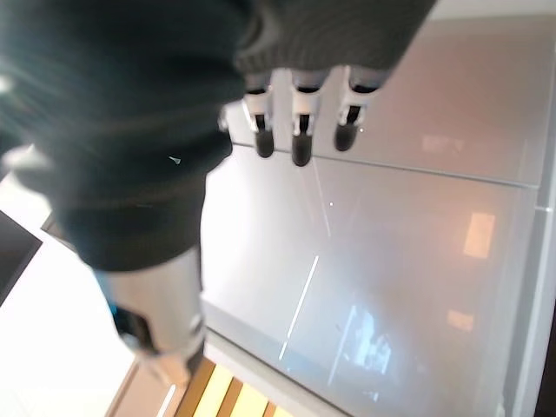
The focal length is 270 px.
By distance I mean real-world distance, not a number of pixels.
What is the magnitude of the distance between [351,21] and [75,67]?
0.185 ft

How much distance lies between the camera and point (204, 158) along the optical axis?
0.202 ft

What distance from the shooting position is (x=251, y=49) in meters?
0.060

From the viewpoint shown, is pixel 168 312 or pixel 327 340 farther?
pixel 327 340

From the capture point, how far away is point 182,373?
0.272 feet

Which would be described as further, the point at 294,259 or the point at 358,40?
the point at 294,259

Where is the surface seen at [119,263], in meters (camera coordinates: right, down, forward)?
(-0.033, 0.010, 0.063)

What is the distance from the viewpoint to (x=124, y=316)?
7.0cm

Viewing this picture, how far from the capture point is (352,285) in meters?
0.398

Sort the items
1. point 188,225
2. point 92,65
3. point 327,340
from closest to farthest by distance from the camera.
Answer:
point 92,65, point 188,225, point 327,340

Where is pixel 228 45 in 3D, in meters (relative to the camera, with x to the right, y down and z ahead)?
(-0.007, -0.033, 0.052)

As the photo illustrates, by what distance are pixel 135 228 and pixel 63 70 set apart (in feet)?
0.101

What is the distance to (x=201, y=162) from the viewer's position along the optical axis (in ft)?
0.201

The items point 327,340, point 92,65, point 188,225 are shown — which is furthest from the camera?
point 327,340

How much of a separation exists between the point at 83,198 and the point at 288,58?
0.057m

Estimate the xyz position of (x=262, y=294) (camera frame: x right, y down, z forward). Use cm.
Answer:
(-0.4, 11.9, 44.4)

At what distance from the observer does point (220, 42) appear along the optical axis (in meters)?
0.050

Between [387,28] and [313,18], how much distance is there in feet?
0.067

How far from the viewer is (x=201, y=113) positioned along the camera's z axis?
0.057 meters

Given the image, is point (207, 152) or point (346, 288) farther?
point (346, 288)

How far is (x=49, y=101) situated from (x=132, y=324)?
53mm

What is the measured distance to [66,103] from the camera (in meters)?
0.046

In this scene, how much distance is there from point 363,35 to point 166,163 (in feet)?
0.183
